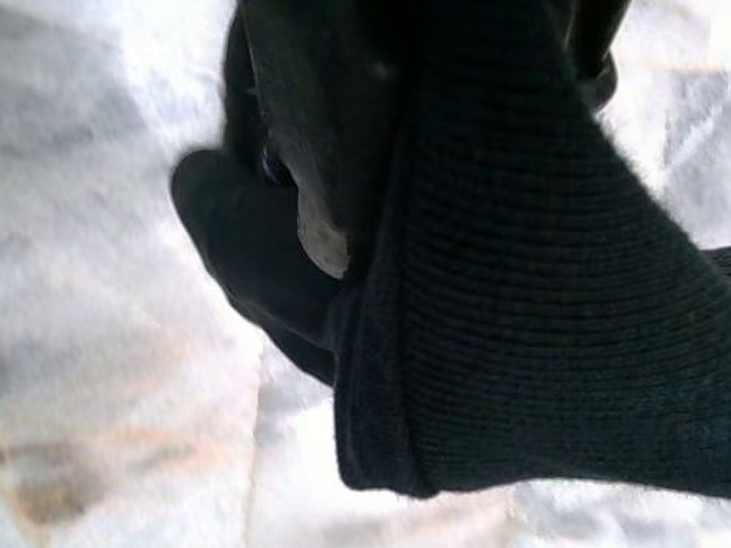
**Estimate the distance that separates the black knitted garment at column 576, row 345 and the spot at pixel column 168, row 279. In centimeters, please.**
About 61.1 cm.

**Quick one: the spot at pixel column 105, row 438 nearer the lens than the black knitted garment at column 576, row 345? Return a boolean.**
False

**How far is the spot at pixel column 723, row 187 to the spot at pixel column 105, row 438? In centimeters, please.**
About 80.5 cm.

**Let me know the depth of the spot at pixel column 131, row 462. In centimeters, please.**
About 63.2 cm.

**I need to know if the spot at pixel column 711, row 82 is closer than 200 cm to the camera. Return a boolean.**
True

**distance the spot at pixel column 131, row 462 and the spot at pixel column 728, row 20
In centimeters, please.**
About 87.3 cm.

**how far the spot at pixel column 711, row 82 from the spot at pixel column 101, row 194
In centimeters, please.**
About 71.8 cm.

